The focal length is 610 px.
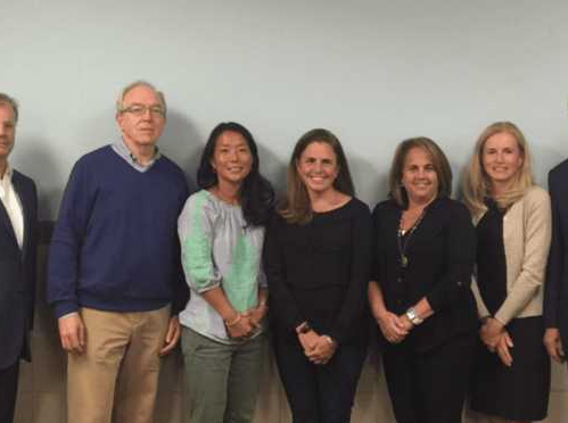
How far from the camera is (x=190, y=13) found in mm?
2708

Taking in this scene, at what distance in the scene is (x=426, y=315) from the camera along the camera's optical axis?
226 centimetres

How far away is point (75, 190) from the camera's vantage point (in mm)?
2399

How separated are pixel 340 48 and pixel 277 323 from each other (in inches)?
48.7

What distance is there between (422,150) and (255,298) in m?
0.88

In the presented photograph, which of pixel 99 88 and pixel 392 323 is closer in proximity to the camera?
pixel 392 323

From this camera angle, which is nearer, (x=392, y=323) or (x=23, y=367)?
(x=392, y=323)

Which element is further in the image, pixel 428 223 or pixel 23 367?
pixel 23 367

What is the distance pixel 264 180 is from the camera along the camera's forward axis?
8.30ft

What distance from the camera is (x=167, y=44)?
8.91ft

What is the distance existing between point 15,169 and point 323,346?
1534mm

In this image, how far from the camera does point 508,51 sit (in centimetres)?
268

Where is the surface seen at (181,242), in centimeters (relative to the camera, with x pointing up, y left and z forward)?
(-12, 39, 237)

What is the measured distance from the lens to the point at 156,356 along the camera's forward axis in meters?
2.49

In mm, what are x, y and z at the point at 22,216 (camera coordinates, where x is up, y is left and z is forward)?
(-20, 1019, 2445)

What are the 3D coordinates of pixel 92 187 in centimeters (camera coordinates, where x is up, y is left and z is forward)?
(9, 73, 239)

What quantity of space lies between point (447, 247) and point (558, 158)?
0.81 meters

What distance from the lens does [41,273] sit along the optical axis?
2741 millimetres

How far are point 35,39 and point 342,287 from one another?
5.64ft

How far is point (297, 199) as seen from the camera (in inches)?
96.2

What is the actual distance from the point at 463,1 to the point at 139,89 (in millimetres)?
1461
